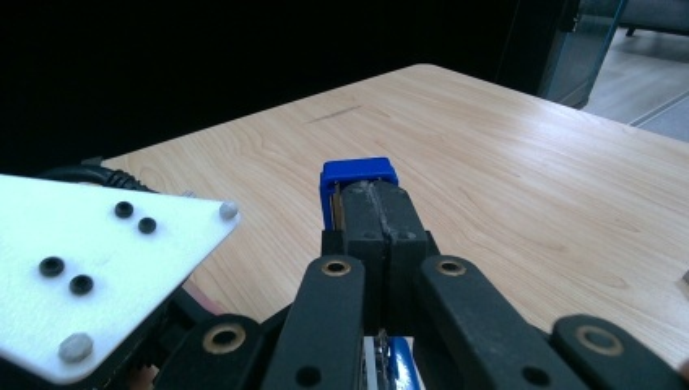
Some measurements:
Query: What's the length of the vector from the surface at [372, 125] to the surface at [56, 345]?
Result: approx 15.4 inches
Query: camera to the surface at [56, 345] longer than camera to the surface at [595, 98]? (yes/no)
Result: No
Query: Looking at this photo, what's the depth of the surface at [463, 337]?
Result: About 2.1 inches.
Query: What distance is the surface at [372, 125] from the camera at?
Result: Close to 16.9 inches.
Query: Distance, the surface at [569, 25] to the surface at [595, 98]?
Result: They're about 37.6 inches apart.
